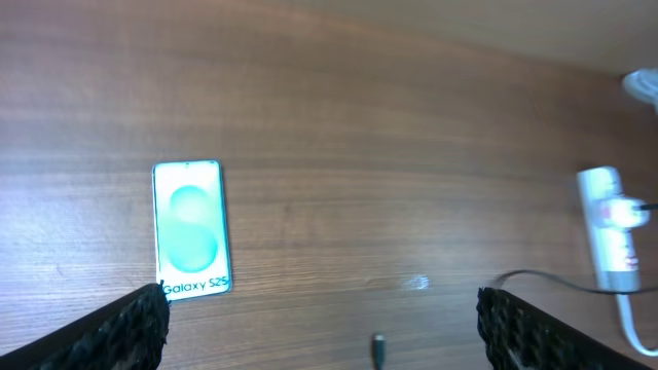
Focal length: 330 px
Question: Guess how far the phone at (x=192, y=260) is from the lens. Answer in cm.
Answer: 35.5 cm.

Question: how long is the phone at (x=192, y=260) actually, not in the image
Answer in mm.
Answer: 147 mm.

